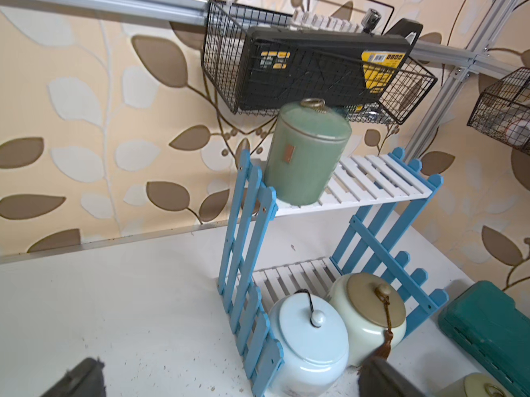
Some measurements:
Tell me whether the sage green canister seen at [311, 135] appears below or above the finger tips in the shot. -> above
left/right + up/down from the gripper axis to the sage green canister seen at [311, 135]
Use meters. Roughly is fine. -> 0.08 meters right, 0.04 meters up
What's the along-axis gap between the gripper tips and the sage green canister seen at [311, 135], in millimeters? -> approximately 208 millimeters
